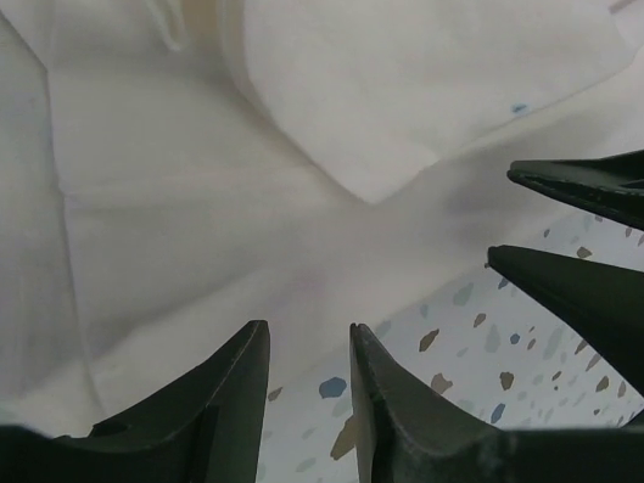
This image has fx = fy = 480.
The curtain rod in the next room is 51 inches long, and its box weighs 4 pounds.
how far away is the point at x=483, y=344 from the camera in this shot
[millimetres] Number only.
279
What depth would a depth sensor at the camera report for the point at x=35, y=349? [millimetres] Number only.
156
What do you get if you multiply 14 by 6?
Multiplying 14 by 6 gives 84.
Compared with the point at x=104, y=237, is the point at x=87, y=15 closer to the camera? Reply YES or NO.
YES
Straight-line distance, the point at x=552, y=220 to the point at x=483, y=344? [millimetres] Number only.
83
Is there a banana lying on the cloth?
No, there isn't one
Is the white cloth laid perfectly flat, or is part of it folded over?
Partly folded over
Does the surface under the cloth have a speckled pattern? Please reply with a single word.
Yes
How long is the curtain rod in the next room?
51 inches
